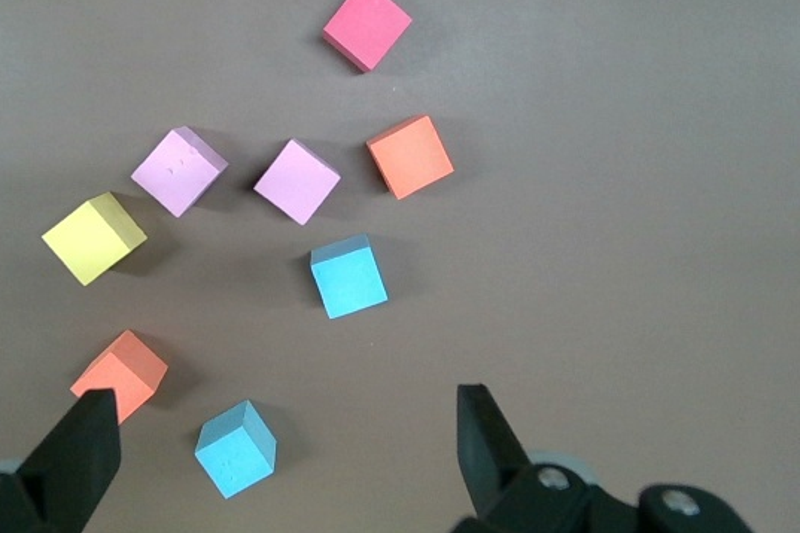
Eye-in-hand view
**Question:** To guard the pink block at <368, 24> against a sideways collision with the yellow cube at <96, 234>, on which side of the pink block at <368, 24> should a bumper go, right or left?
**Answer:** left

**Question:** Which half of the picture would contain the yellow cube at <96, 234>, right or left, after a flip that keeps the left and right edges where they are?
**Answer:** left

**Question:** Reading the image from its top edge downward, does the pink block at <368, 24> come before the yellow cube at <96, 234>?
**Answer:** yes

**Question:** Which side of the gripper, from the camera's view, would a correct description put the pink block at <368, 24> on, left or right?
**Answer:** right

